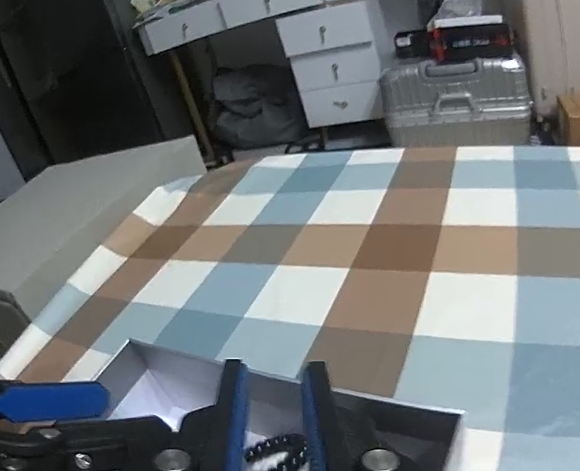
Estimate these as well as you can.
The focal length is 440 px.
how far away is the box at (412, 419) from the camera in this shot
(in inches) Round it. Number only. 6
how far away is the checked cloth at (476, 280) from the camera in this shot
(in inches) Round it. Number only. 11
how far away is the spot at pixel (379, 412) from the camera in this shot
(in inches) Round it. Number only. 6
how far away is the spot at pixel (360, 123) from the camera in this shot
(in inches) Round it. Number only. 66
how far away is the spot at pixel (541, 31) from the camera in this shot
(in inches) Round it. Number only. 46
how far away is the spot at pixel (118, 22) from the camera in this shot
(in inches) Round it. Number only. 66
